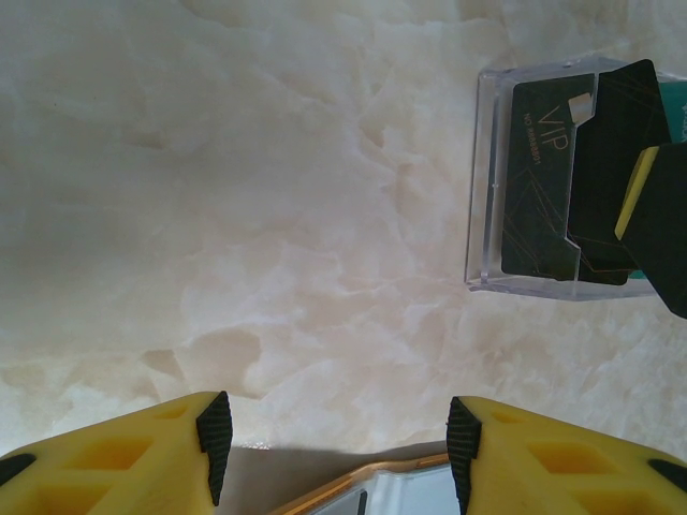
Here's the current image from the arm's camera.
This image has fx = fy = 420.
Operator: Under 200 mm from my fingertips to the black card near column 547, row 109?
Robot: Yes.
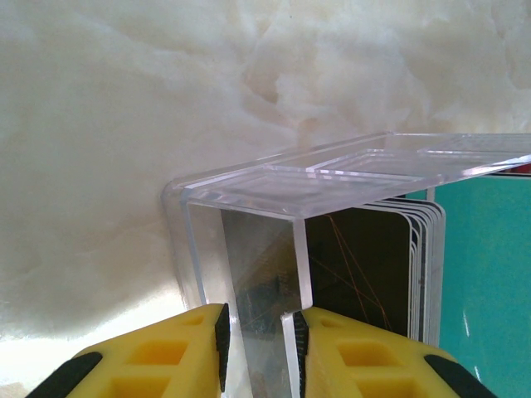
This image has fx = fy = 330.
Operator: Under 200 mm from my fingertips to the teal credit card?
Robot: Yes.
